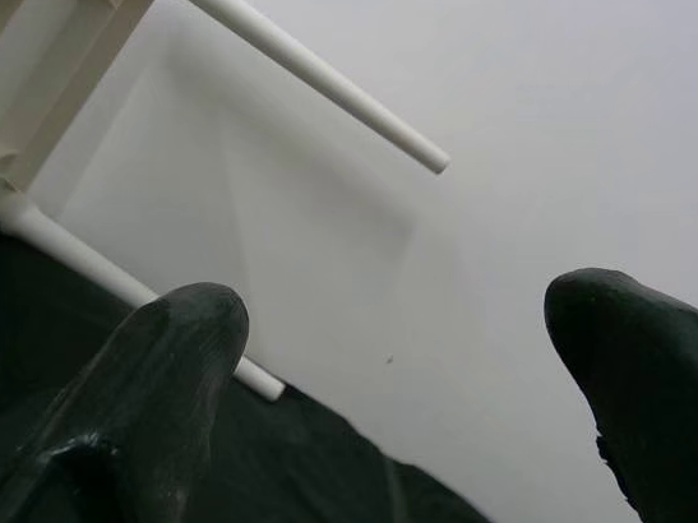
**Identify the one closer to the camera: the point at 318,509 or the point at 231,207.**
point at 318,509

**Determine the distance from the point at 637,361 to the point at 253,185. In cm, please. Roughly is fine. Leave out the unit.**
61

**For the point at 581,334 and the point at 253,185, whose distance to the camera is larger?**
point at 253,185

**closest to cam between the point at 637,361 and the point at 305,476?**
point at 637,361

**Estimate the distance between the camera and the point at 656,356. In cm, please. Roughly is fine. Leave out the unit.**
7

